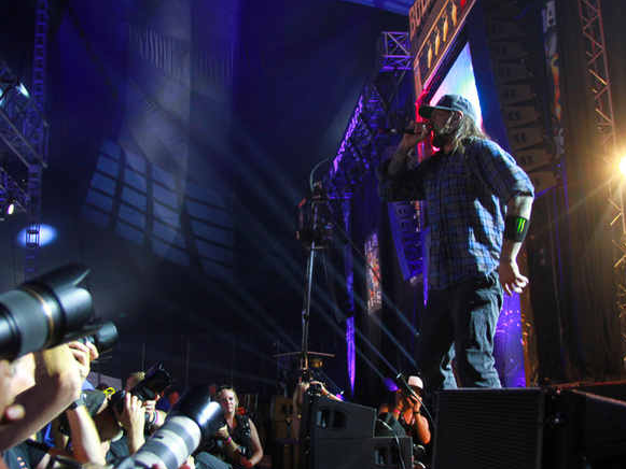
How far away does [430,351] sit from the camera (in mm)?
2250

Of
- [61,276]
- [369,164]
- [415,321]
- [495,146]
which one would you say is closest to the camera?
[61,276]

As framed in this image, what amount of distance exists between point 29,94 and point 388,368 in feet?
26.3

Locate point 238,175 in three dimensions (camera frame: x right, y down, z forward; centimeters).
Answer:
(-152, -119, 1130)

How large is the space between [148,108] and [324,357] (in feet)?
25.3

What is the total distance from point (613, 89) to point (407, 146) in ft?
8.77

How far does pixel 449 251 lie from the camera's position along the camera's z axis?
219cm

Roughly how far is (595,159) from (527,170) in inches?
19.0

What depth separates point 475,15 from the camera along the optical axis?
187 inches

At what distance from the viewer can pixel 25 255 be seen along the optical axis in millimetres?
10890

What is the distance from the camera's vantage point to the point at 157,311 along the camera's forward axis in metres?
13.9

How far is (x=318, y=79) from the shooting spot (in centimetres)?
943

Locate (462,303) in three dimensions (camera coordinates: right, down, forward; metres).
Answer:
(0.56, 0.26, 2.09)

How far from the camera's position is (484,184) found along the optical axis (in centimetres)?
221

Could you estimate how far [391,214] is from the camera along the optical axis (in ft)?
24.9

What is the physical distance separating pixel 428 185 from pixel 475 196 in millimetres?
253

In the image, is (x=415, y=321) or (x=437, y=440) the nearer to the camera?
(x=437, y=440)

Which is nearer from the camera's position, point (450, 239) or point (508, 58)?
point (450, 239)

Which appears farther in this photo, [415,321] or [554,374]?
[415,321]

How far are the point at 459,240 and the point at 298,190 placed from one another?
9.79 metres

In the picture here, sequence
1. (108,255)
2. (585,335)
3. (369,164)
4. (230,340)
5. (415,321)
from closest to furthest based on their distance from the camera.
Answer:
(585,335), (415,321), (369,164), (108,255), (230,340)

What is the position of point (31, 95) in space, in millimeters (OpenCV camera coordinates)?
(-4956, -2456, 9733)

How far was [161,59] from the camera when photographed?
9458 mm
